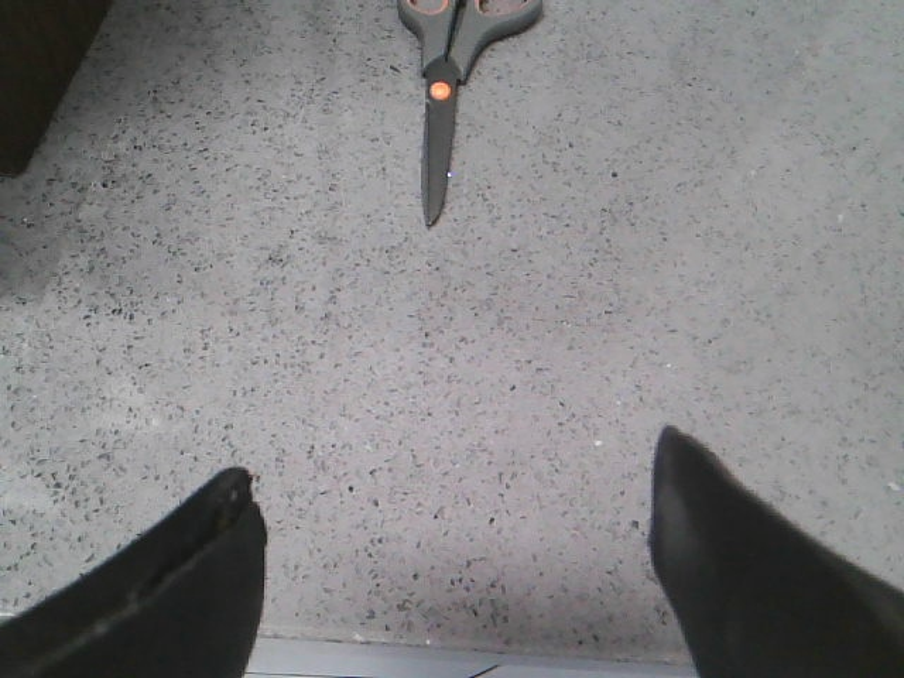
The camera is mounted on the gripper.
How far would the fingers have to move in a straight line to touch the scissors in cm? 32.3 centimeters
